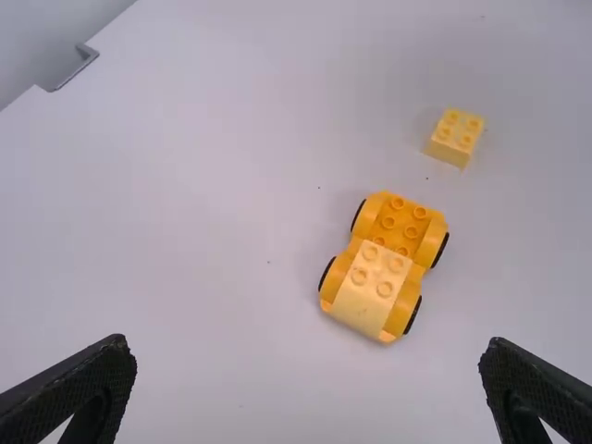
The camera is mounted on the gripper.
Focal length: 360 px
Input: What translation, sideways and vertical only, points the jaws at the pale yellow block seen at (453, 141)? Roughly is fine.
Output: right by 4 in; up by 0 in
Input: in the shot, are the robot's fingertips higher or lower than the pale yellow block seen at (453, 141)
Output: lower
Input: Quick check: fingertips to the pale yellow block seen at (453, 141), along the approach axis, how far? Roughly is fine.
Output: approximately 8 in
